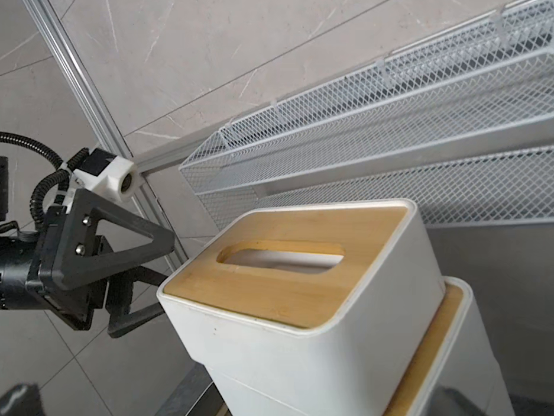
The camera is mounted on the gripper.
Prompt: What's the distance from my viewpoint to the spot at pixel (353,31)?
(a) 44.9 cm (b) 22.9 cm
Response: a

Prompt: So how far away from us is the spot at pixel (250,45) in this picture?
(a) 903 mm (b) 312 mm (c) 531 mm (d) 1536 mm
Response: c

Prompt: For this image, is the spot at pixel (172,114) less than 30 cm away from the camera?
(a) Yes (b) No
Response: b

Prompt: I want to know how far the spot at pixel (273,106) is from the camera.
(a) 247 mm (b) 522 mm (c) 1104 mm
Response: b

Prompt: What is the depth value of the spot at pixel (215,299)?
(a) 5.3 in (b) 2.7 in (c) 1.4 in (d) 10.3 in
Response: d

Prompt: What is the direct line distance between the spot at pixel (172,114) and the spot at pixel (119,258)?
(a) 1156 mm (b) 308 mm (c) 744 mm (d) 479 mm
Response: d

